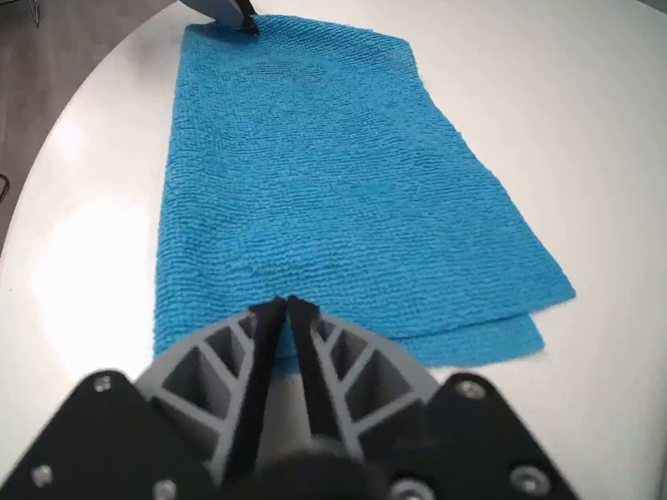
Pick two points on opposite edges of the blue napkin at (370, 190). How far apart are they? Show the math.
Real size ≈ 14.9 cm
Edges: (164, 182), (508, 197)
Size in pixels = sqrt((508 - 164)^2 + (197 - 182)^2) = 344 px
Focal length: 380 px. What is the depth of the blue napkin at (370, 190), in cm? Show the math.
Distance = focal length * real size / size in pixels = 380 * 14.9 / 344 = 16.5 cm
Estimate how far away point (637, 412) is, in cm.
10.0
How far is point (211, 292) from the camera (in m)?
0.12
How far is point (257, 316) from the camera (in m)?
0.10
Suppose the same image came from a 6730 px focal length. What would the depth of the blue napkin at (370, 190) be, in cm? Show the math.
Distance = focal length * real size / size in pixels = 6730 * 14.9 / 344 = 291.5 cm
